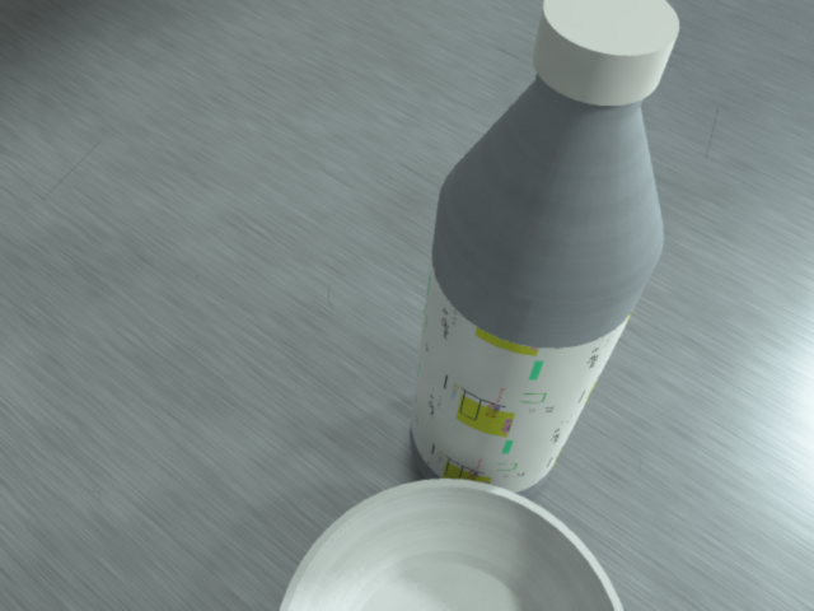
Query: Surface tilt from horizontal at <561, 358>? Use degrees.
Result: roughly 90 deg
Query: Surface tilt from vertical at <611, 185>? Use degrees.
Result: roughly 25 deg
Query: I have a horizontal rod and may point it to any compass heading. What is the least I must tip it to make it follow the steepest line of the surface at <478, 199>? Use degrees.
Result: roughly 65 deg
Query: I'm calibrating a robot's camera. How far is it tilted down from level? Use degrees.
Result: roughly 54 deg
